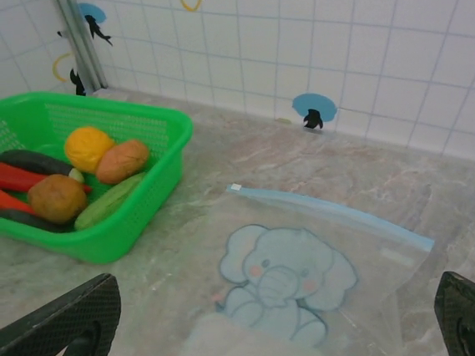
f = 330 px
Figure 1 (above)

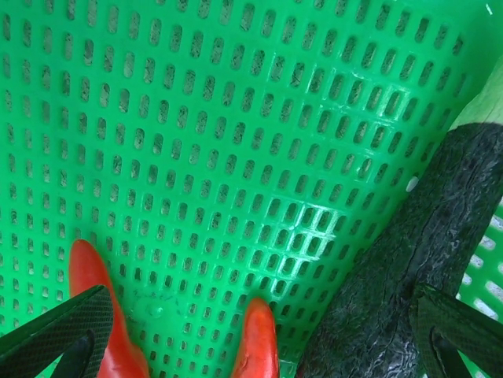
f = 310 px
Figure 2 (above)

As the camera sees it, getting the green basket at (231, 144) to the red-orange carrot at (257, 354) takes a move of 0.9 cm right, 8.4 cm down and 1.6 cm forward.
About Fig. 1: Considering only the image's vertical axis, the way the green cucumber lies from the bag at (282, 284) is up.
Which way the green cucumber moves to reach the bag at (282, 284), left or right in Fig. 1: right.
